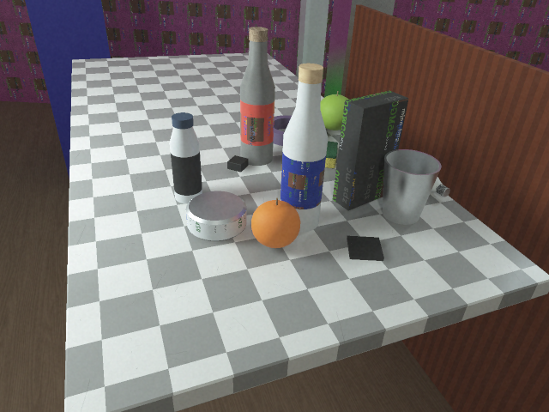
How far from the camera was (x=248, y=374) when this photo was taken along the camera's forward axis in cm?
44.8

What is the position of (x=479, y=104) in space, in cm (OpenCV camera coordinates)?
(50.7, -25.2, 107.2)

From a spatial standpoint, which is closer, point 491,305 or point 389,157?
point 491,305

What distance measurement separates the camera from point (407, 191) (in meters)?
0.63

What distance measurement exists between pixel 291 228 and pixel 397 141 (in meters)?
0.24

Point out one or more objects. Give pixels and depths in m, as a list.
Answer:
- can [216, 215]: 0.611 m
- tile [364, 248]: 0.609 m
- bottle [185, 158]: 0.655 m

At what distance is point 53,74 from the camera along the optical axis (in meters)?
2.04

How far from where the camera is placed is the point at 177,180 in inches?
26.75

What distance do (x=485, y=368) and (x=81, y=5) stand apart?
6.746 ft

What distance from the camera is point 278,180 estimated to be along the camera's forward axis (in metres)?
0.77

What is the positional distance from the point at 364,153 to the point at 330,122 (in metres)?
0.29

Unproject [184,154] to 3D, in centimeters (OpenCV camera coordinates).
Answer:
(-13.1, -7.5, 65.1)

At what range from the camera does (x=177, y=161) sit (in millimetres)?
660

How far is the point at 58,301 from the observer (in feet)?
5.62

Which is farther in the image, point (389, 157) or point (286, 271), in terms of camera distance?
point (389, 157)

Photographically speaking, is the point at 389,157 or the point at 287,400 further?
the point at 287,400

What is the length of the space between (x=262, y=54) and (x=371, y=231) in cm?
33.4

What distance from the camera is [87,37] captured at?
200.7cm
